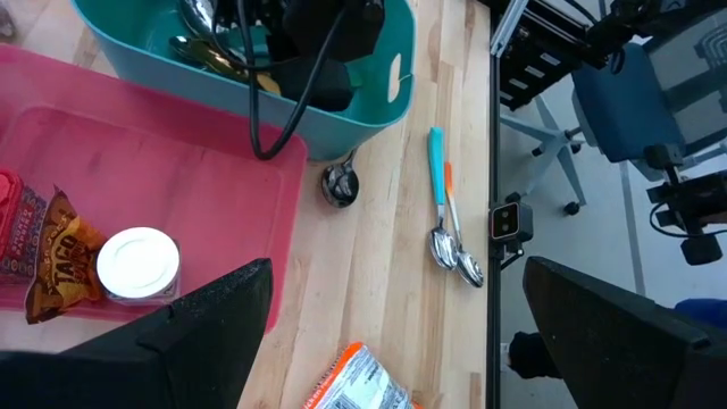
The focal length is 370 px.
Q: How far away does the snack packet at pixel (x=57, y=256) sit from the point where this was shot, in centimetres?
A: About 21.7 cm.
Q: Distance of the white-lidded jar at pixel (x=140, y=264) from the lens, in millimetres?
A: About 222 mm.
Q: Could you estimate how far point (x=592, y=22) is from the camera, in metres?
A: About 0.750 m.
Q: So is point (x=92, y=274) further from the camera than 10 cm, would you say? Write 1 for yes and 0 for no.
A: 1
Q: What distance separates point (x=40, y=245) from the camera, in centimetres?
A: About 19.8 cm.
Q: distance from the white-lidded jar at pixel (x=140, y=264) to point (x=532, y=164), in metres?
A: About 1.870 m.
